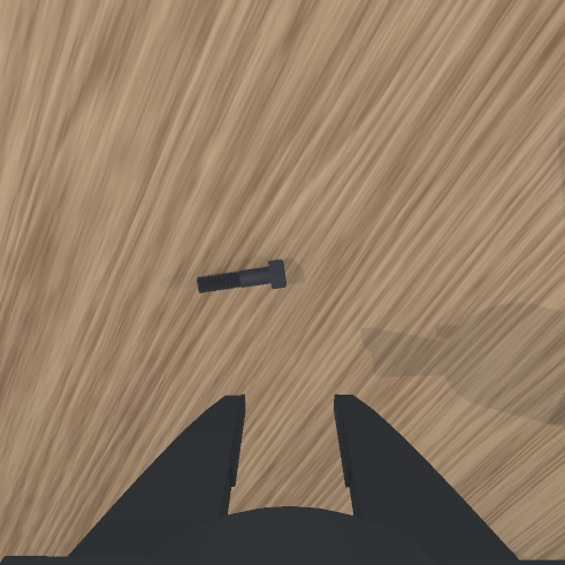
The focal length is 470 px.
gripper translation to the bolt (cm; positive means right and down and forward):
-2, -2, +6
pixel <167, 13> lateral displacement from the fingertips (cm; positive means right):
-4
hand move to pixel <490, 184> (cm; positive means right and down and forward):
+9, -6, +8
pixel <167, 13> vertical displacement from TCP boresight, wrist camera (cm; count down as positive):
-12
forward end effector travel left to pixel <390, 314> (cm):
9
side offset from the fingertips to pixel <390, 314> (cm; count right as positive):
+5
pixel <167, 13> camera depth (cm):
16
